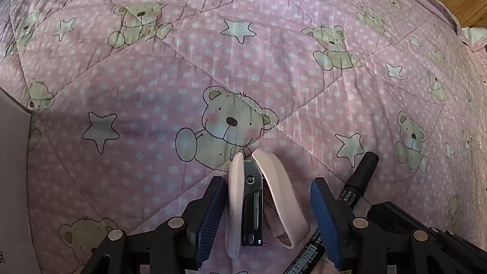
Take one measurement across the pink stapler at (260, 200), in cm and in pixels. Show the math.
Physical span ≈ 3.8 cm
Endpoints: (226, 207), (296, 194)
Span in pixels = √((296 − 226)² + (207 − 194)²) = 71 px
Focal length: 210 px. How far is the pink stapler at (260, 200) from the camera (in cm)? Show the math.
Depth = focal length × physical span ÷ span in pixels = 210 × 3.8 ÷ 71 = 11.2 cm
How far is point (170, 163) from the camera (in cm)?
11.8
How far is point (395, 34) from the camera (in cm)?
24.5
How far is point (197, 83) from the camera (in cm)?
13.9
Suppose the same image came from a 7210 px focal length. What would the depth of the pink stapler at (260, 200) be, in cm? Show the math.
Depth = focal length × physical span ÷ span in pixels = 7210 × 3.8 ÷ 71 = 385.9 cm
